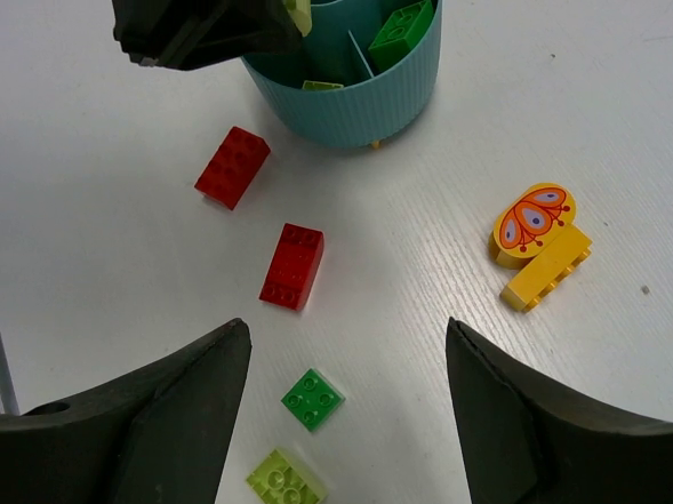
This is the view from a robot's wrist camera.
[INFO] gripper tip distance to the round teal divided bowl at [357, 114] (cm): 20.8
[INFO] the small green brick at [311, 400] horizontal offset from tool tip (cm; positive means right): -3.3
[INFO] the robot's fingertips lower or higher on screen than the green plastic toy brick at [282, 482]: higher
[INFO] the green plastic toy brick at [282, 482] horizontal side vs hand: left
